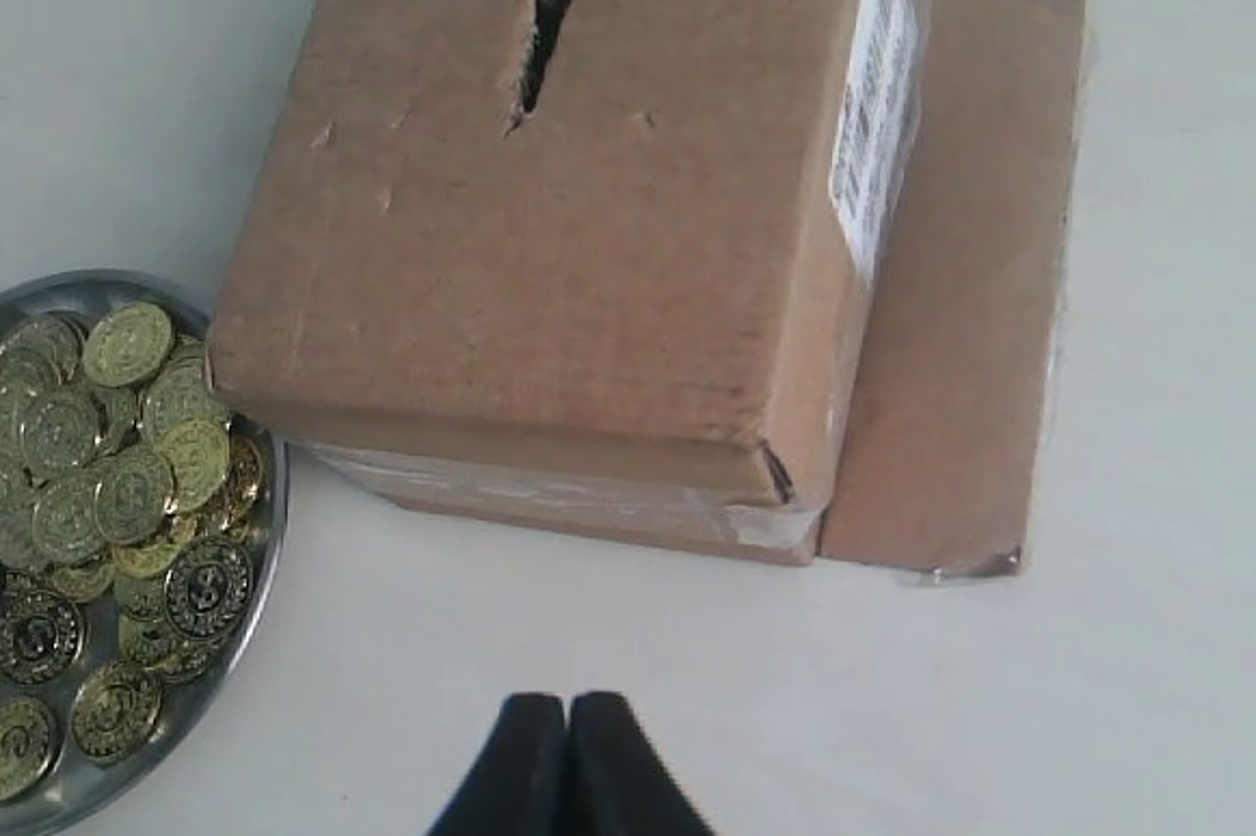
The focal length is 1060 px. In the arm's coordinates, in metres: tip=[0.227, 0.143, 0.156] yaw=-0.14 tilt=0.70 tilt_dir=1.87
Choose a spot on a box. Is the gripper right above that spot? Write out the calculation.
Box: at (565, 238)
Spot straight below the gripper: (775, 769)
Offset right in the image ≈ -0.027 m
Offset up in the image ≈ 0.110 m
Image right, in the arm's axes = (cos(yaw), sin(yaw)) = (cos(-0.14), sin(-0.14)) = (0.990, -0.140)
Image up, in the arm's axes = (-sin(yaw), cos(yaw)) = (0.140, 0.990)
Move = offset right · image right + offset up · image up = -0.027 · (0.990, -0.140) + 0.110 · (0.140, 0.990) = (-0.011, 0.113) m
Target = tip + move = (0.227, 0.143) + (-0.011, 0.113) = (0.216, 0.256) m
Length of the move = √((-0.011)² + 0.113²) = 0.114 m
Lined up (within 0.02 m)? 0.114 ≥ 0.02, so no
